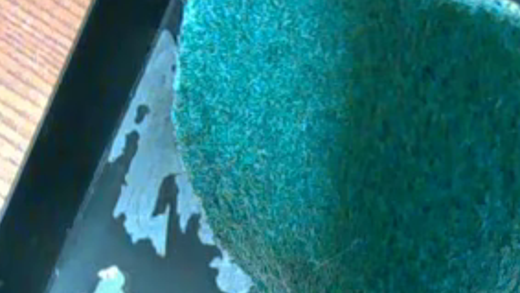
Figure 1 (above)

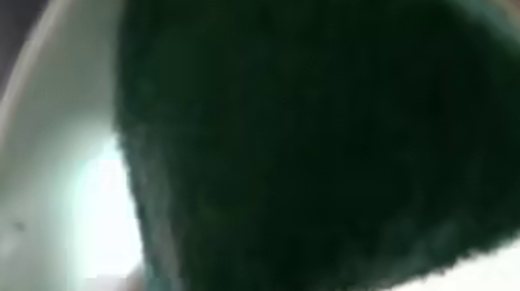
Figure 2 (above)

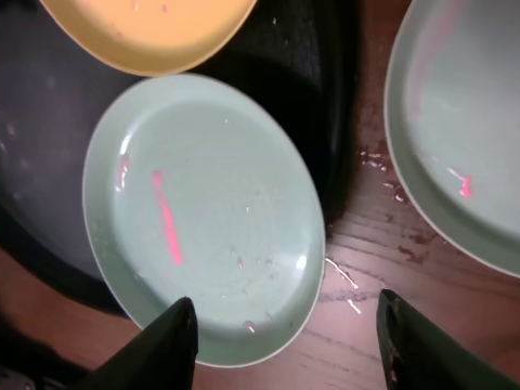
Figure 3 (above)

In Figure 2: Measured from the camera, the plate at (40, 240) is 10.6 centimeters away.
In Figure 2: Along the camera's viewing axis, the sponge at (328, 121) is 7.7 centimeters out.
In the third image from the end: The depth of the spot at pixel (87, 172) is 23.8 centimeters.
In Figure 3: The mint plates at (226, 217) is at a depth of 23.8 centimeters.
